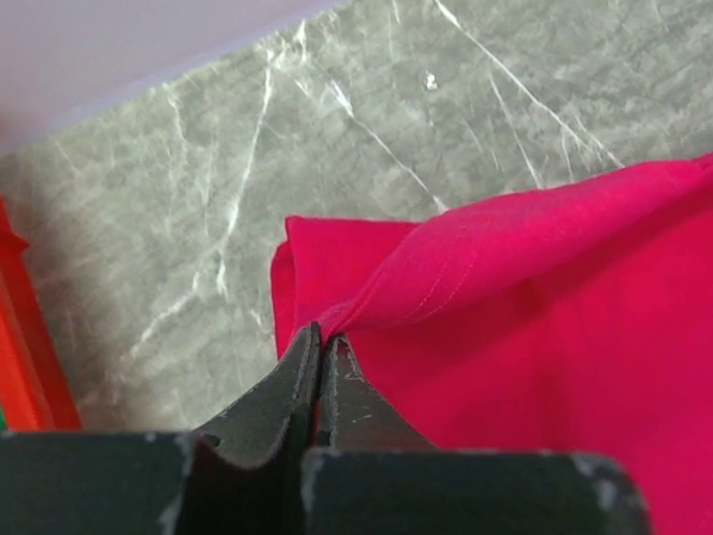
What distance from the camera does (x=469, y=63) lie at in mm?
372

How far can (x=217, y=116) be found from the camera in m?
0.368

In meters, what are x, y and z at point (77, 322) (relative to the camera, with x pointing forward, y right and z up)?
(0.326, -0.168, -0.033)

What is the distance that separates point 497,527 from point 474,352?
0.908ft

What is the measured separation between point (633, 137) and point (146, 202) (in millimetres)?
313

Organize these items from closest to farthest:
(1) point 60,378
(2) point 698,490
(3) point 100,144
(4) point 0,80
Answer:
(2) point 698,490 → (1) point 60,378 → (4) point 0,80 → (3) point 100,144

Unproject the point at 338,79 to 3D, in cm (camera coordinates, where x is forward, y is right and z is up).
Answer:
(37.3, -1.3, 12.8)

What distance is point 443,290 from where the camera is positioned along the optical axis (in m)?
0.196

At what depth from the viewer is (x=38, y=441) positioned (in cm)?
3.4

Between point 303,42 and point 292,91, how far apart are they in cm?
4.1

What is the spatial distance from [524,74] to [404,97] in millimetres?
82

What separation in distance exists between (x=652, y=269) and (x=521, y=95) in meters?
0.138

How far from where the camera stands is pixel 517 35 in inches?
14.87

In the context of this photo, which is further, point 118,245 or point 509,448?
point 118,245

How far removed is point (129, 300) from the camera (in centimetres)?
32.9

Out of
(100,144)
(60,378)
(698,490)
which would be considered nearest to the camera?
(698,490)

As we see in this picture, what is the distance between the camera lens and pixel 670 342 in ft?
0.983

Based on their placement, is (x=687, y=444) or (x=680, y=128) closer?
(x=687, y=444)

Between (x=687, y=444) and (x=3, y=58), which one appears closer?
(x=687, y=444)

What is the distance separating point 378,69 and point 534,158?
0.120 meters

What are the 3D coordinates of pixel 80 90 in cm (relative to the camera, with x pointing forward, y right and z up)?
(36.3, -18.5, 11.8)

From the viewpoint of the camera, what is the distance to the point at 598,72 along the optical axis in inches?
14.37

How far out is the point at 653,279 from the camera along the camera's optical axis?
31.1cm
